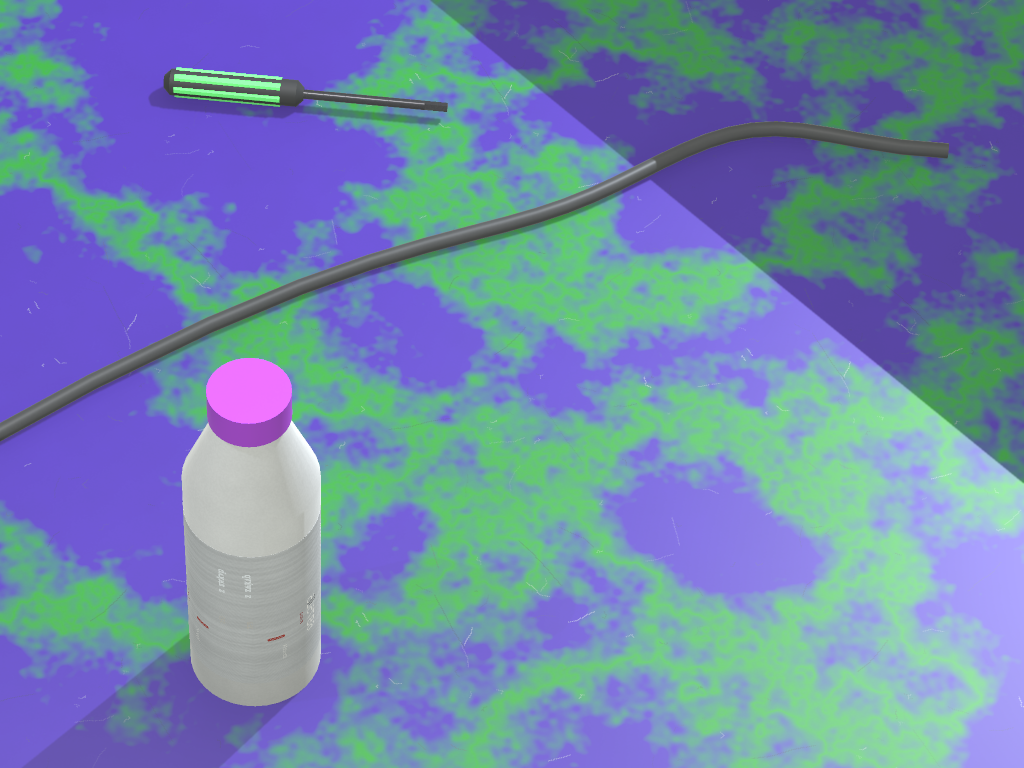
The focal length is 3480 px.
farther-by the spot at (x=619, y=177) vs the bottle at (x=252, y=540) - 0.8 feet
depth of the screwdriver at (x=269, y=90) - 5.0 feet
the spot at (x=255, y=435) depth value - 4.0 feet
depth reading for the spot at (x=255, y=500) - 4.0 feet
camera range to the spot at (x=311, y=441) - 4.6 feet
